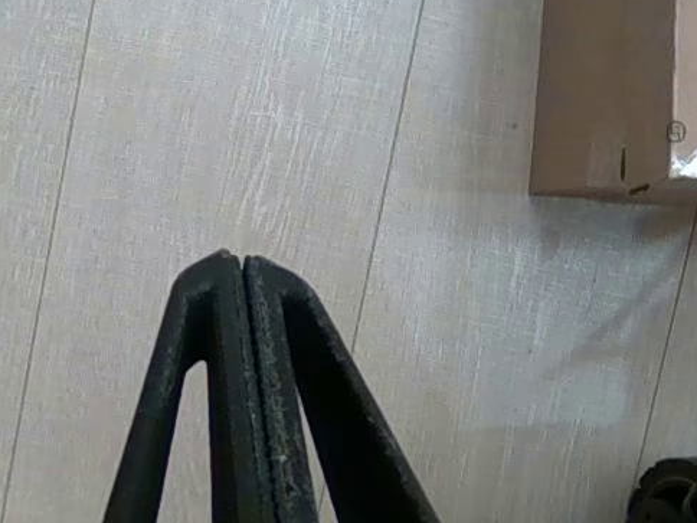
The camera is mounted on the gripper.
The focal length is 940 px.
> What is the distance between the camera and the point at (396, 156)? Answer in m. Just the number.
0.631
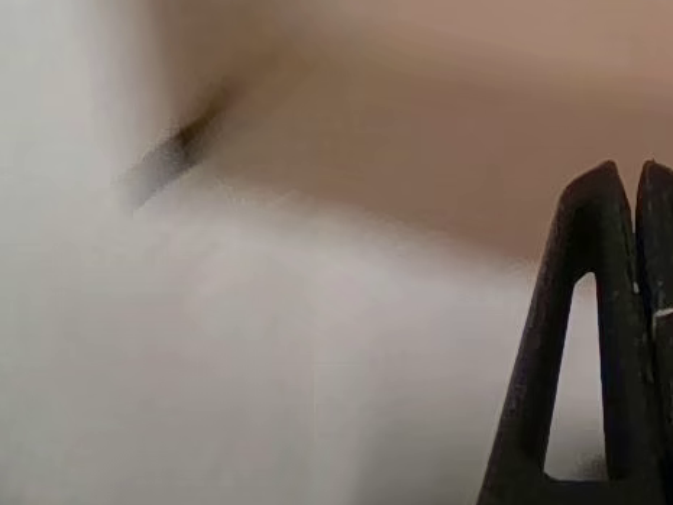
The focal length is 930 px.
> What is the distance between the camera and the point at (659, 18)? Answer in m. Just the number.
0.386
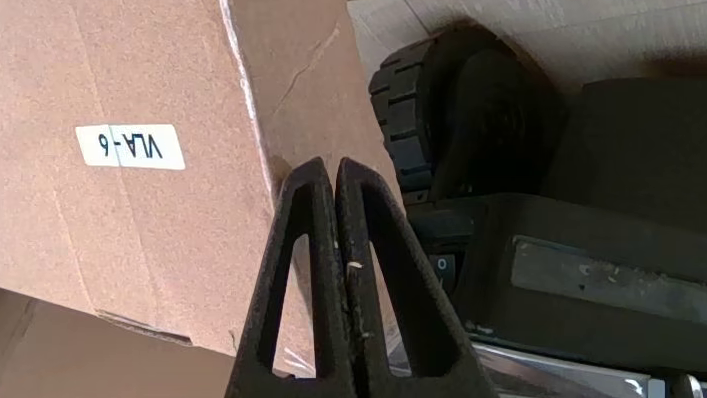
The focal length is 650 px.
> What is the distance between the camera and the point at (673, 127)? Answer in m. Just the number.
0.406
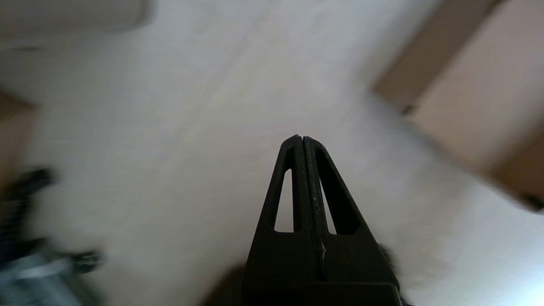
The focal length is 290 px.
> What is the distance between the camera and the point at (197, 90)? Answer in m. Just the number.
0.469
